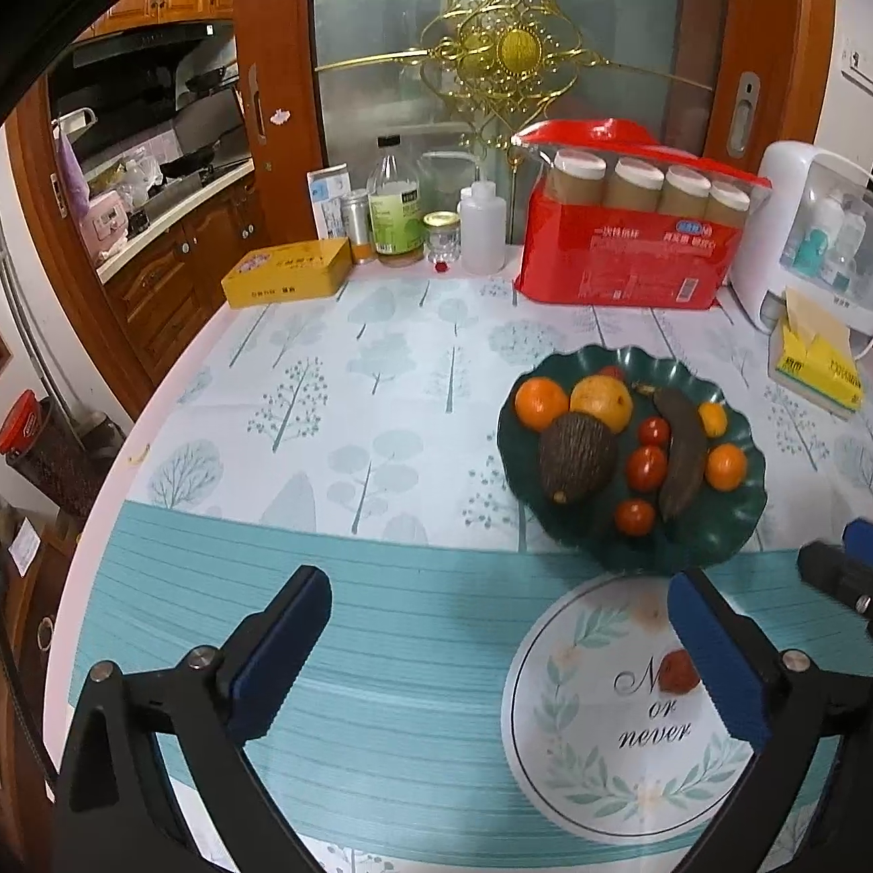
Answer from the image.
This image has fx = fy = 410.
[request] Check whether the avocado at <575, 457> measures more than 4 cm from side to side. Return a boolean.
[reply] True
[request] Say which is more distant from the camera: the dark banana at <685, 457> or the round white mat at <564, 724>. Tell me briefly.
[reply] The dark banana, I'd say.
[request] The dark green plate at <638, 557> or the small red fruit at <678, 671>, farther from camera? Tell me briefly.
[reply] The dark green plate sits farther back.
